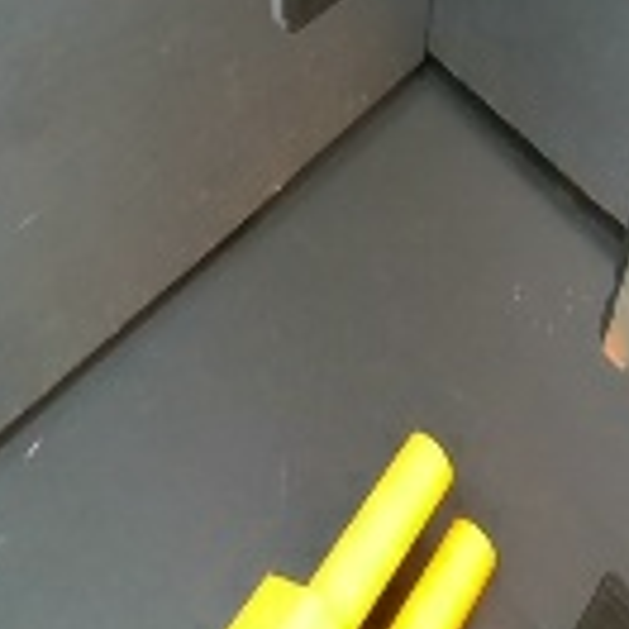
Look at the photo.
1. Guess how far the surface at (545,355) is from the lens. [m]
0.322 metres
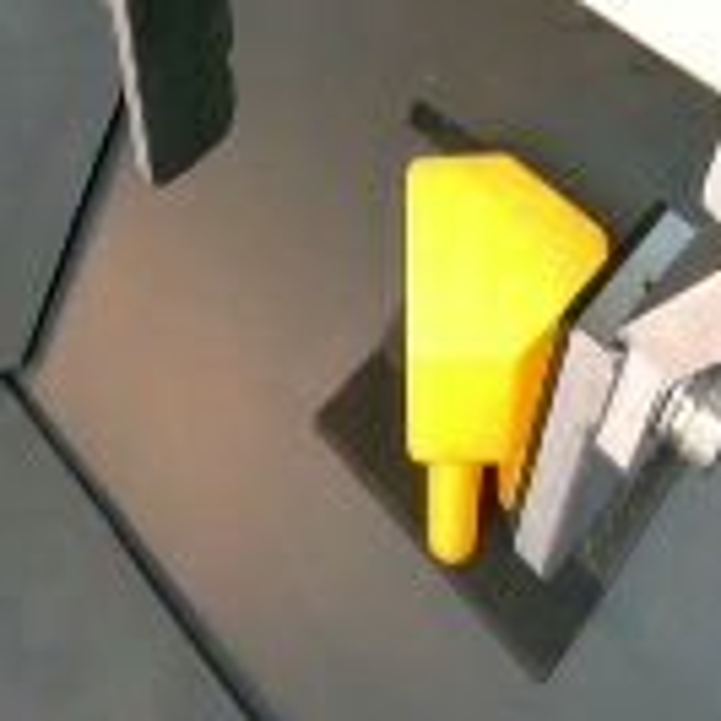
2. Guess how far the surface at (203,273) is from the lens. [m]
0.414 metres
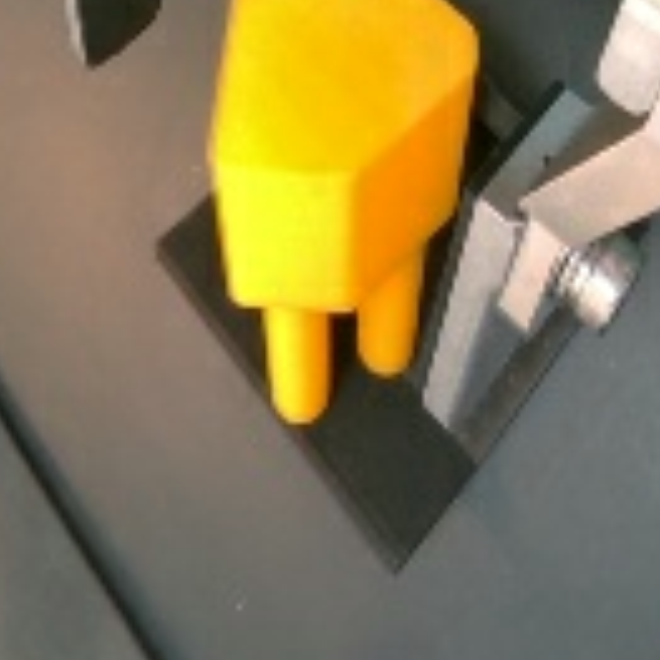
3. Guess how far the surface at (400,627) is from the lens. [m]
0.291 metres
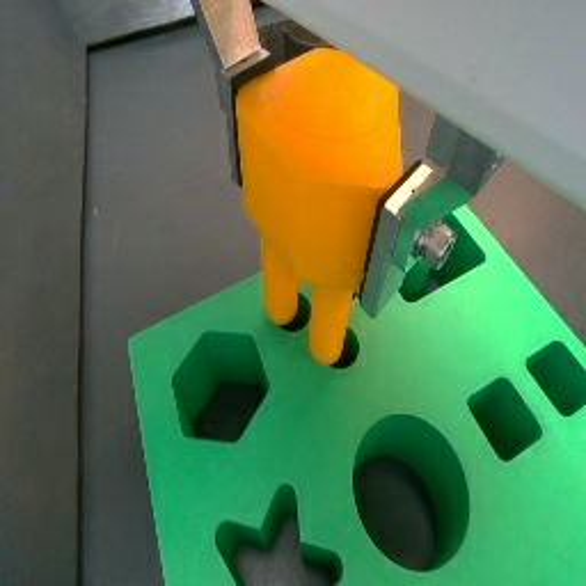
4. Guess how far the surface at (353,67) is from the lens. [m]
0.151 metres
